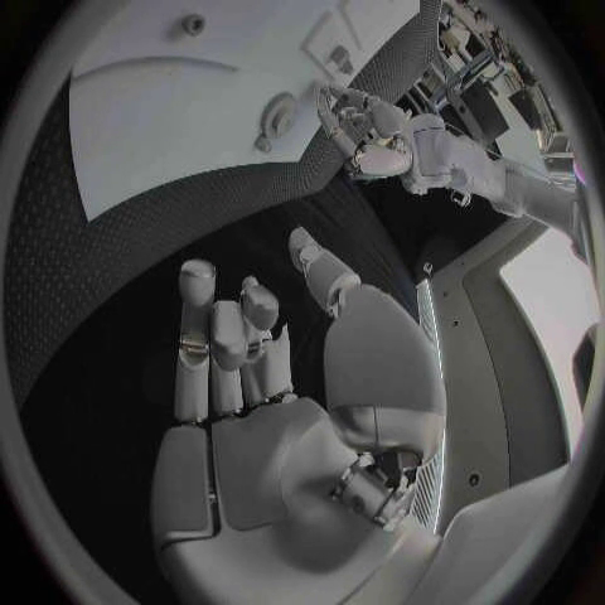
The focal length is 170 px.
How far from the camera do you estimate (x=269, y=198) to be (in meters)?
0.39

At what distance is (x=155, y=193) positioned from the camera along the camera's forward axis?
136 millimetres

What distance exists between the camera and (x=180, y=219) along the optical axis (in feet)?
0.66

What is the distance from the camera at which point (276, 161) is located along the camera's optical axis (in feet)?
0.94

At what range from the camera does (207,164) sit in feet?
0.55

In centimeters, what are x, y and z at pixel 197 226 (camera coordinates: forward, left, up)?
(24.4, 16.8, 10.1)

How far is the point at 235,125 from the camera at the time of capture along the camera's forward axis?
0.15 m

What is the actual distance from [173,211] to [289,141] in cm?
21.8

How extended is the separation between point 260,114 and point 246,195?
15.2 centimetres

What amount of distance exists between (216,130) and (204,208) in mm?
114

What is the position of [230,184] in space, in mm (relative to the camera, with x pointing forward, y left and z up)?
(240, 111, 154)

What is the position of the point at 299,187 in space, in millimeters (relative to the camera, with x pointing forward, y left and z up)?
(479, -5, 284)

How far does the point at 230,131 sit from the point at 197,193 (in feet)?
0.28

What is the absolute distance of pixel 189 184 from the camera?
0.17 meters

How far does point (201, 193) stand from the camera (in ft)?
0.66

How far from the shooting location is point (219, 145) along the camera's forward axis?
0.522 feet

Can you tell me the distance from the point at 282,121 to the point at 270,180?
15.7 cm
